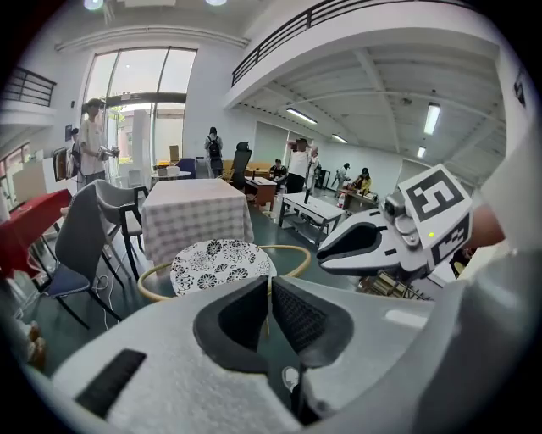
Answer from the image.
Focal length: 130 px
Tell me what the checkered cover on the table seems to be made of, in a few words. Woven fabric
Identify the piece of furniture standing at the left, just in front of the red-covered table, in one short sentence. It is a gray chair with dark legs.
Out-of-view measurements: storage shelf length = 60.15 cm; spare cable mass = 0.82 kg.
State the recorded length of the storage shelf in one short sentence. The storage shelf is recorded as 60.15 cm long.
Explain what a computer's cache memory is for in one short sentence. Cache memory keeps frequently used data close to the processor so it can be accessed faster.
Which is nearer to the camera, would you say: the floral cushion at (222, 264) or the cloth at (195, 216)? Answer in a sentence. In the depth comparison of the floral cushion at (222, 264) and the cloth at (195, 216), the closer one is the floral cushion.
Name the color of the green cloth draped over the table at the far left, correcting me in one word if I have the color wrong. Red
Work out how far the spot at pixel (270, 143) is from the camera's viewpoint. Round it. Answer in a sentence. Measured from the camera, the spot at pixel (270, 143) is 468 centimeters away.
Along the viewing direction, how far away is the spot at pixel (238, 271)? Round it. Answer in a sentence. The spot at pixel (238, 271) has a depth from the camera of 52 centimeters.
